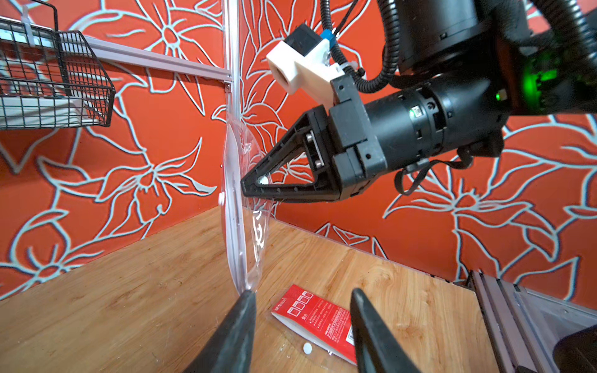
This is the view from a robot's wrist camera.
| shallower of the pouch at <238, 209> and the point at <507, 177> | the pouch at <238, 209> |
